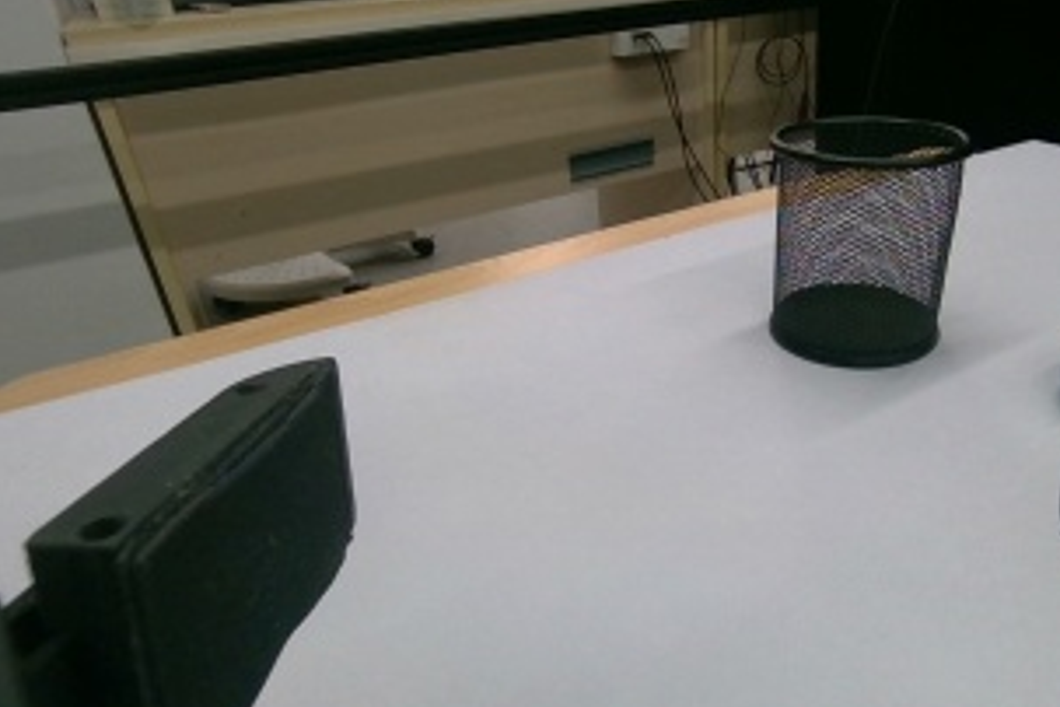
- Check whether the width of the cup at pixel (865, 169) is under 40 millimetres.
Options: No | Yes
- No
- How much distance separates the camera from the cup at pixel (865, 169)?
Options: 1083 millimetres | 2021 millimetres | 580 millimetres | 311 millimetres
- 311 millimetres
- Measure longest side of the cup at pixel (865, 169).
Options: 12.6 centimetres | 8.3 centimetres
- 12.6 centimetres
